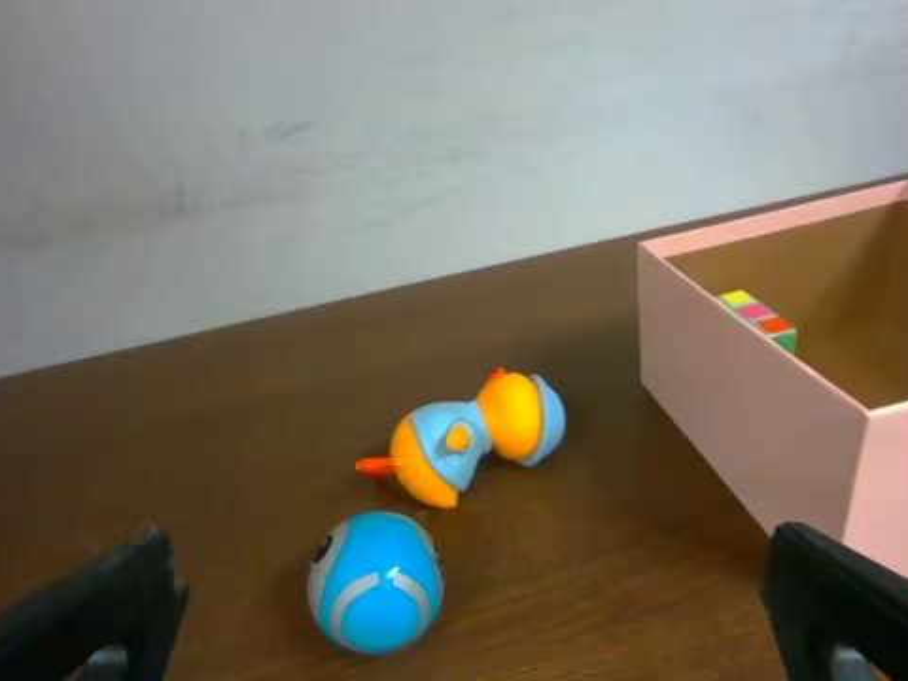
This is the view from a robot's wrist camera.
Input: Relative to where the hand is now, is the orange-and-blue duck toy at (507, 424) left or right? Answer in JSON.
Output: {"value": "right"}
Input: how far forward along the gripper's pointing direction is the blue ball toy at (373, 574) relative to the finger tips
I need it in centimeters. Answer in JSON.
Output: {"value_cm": 11.1}
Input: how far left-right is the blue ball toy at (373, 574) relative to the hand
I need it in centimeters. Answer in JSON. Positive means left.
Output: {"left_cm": 4.2}
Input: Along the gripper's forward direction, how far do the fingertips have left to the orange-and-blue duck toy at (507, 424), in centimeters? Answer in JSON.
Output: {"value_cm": 22.0}
